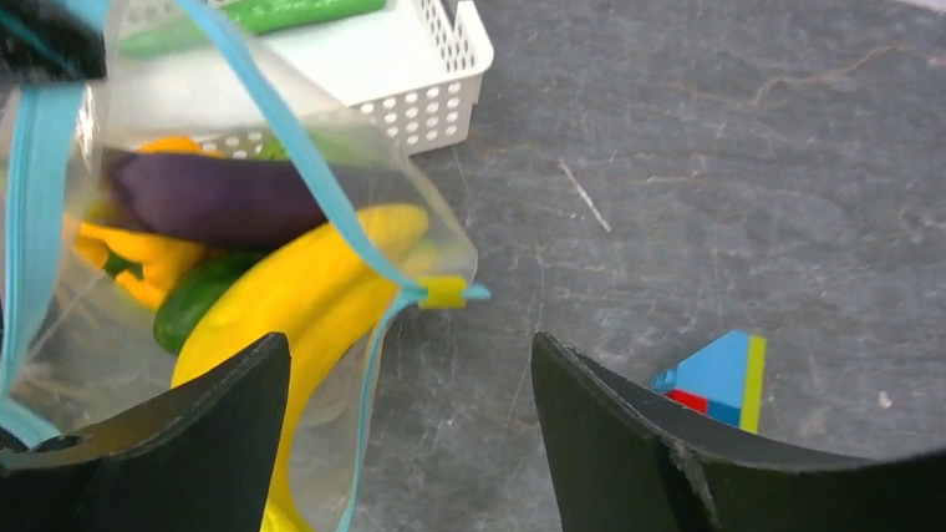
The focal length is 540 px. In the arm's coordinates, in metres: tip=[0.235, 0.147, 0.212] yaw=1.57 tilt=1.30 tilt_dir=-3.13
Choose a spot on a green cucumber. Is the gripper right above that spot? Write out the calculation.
Green cucumber: pixel (203, 284)
Spot straight below the gripper: (420, 439)
Error right in the picture ~ -0.095 m
Error up in the picture ~ 0.050 m
Picture right, in the arm's axes = (cos(yaw), sin(yaw)) = (cos(1.57), sin(1.57)) = (0.001, 1.000)
Picture up, in the arm's axes = (-sin(yaw), cos(yaw)) = (-1.000, 0.001)
Move = error right * picture right + error up * picture up = -0.095 * (0.001, 1.000) + 0.050 * (-1.000, 0.001) = (-0.050, -0.095) m
Goal = tip + move = (0.235, 0.147) + (-0.050, -0.095) = (0.185, 0.052) m
Length of the move = sqrt((-0.050)**2 + (-0.095)**2) = 0.107 m
Lined up (within 0.02 m)? 0.107 >= 0.02, so no
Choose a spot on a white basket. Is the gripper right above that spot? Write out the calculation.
White basket: pixel (412, 64)
Spot straight below the gripper: (420, 439)
Error right in the picture ~ -0.006 m
Error up in the picture ~ 0.303 m
Picture right, in the arm's axes = (cos(yaw), sin(yaw)) = (cos(1.57), sin(1.57)) = (0.001, 1.000)
Picture up, in the arm's axes = (-sin(yaw), cos(yaw)) = (-1.000, 0.001)
Move = error right * picture right + error up * picture up = -0.006 * (0.001, 1.000) + 0.303 * (-1.000, 0.001) = (-0.303, -0.006) m
Goal = tip + move = (0.235, 0.147) + (-0.303, -0.006) = (-0.068, 0.141) m
Length of the move = sqrt((-0.303)**2 + (-0.006)**2) = 0.303 m
Lined up (within 0.02 m)? 0.303 >= 0.02, so no
